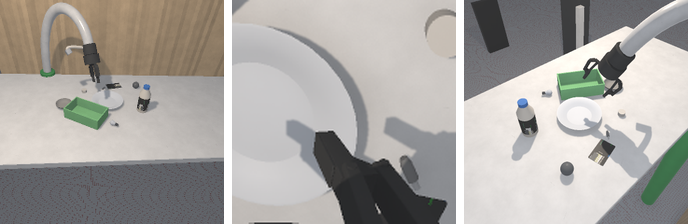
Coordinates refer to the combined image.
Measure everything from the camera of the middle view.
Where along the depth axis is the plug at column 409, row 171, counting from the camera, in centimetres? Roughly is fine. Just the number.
29
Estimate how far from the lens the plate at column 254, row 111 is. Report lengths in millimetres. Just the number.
289
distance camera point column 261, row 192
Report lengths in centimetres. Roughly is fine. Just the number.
31
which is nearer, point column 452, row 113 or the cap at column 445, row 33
cap at column 445, row 33
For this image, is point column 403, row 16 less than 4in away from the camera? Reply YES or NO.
NO.
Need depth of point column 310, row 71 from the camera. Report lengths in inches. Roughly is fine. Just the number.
10
